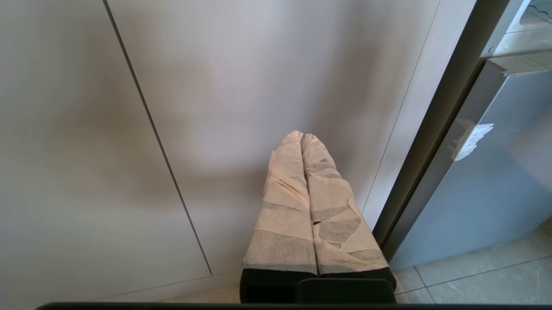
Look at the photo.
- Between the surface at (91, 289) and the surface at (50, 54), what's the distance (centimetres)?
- 65.7 centimetres
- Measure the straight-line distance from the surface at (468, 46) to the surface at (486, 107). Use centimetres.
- 11.0 centimetres
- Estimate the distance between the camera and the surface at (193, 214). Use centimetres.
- 61.5 centimetres
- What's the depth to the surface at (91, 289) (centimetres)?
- 73.4 centimetres
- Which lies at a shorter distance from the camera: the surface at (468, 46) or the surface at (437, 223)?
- the surface at (468, 46)
